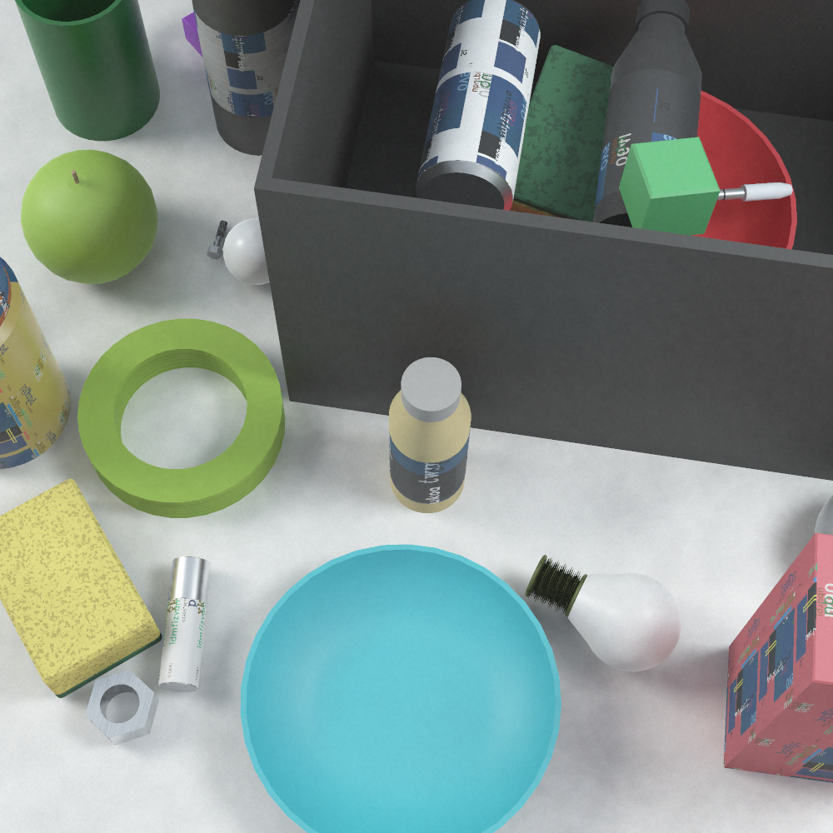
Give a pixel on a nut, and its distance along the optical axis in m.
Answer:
(110,690), 0.745 m

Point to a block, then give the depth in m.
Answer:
(669, 187), 0.684 m

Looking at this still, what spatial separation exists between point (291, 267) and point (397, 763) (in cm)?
26.4

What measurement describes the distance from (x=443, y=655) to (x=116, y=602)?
0.177 meters

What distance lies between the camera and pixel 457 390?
0.699 m

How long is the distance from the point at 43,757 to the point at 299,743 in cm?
13.5

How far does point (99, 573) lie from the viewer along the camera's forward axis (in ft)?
2.460

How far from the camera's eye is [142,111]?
35.53 inches

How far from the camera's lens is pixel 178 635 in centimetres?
74.9

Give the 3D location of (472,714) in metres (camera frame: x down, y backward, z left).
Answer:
(0.158, -0.750, -0.030)

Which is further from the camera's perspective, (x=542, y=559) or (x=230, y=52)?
(x=230, y=52)

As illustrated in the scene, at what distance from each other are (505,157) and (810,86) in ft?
0.831

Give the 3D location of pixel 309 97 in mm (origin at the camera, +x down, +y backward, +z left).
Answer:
(-159, -704, 53)

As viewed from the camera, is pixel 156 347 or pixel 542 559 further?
pixel 156 347

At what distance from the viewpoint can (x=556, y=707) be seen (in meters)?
0.724

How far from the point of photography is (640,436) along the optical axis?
0.800 metres

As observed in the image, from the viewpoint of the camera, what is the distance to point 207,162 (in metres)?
0.902

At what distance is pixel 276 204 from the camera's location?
0.641 metres
